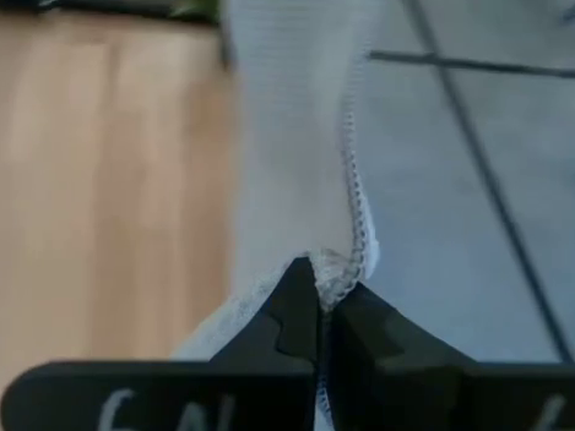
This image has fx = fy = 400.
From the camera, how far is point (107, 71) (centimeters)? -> 50.1 centimeters
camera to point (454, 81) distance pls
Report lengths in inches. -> 83.9 inches
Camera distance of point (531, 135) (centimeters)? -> 210.8 centimeters
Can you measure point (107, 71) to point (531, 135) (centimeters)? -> 219.2 centimeters
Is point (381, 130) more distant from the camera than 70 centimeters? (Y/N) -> Y
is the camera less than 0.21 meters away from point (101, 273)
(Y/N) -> N
